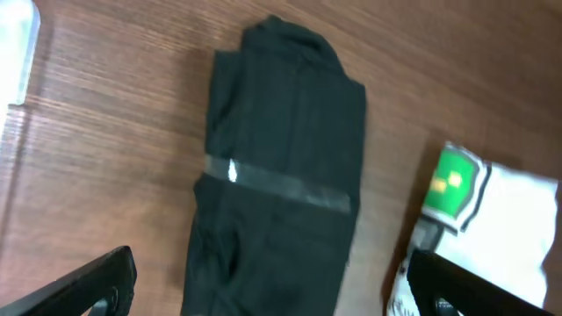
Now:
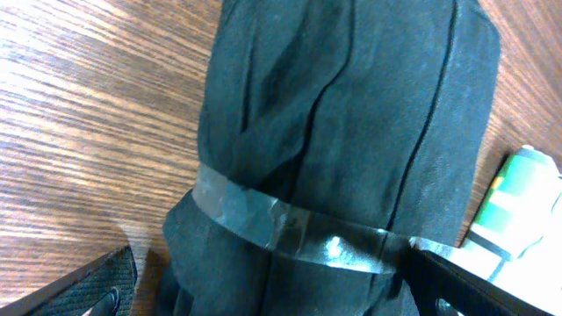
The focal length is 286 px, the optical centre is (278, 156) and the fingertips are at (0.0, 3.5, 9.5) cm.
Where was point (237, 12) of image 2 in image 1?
[212, 92]
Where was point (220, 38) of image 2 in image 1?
[209, 105]
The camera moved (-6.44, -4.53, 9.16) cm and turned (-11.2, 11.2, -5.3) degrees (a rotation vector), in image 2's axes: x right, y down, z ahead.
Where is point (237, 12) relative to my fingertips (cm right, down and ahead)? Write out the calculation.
In image 1: (212, 92)
Lens distortion: small
With the camera's turn undone = (212, 92) rotated by (11.2, -11.2, 5.3) degrees = (152, 13)
Parallax in x = 152 - 237 = -85 px
Pixels from centre = 152 - 278 = -126 px
Depth = (focal length * move right - pixels from centre * move ahead) / parallax = (286 * (-6.44) - (-126) * 9.16) / (-85) = (-1841.84 - (-1154.16)) / (-85) = -687.68 / (-85) = 8.1 cm
Right of the camera = (x - centre x) * depth / focal length = (237 - 278) * 8.1 / 286 = -1.2 cm
Down from the camera = (y - centre y) * depth / focal length = (12 - 156) * 8.1 / 286 = -4.1 cm
Offset = (right, down, depth) - fingertips = (-1.2, -4.1, 8.1) - (0.0, 3.5, 9.5) = (-1.2, -7.6, -1.4) cm
Would the fingertips close on that exact spot? no
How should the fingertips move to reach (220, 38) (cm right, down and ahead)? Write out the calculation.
In image 1: (209, 105)
Lens distortion: small
With the camera's turn undone = (209, 105) rotated by (11.2, -11.2, 5.3) degrees = (148, 28)
Parallax in x = 148 - 220 = -72 px
Pixels from centre = 148 - 278 = -130 px
Depth = (focal length * move right - pixels from centre * move ahead) / parallax = (286 * (-6.44) - (-130) * 9.16) / (-72) = (-1841.84 - (-1190.8)) / (-72) = -651.04 / (-72) = 9.0 cm
Right of the camera = (x - centre x) * depth / focal length = (220 - 278) * 9.0 / 286 = -1.8 cm
Down from the camera = (y - centre y) * depth / focal length = (38 - 156) * 9.0 / 286 = -3.7 cm
Offset = (right, down, depth) - fingertips = (-1.8, -3.7, 9.0) - (0.0, 3.5, 9.5) = (-1.8, -7.2, -0.5) cm
Would the fingertips close on that exact spot? no
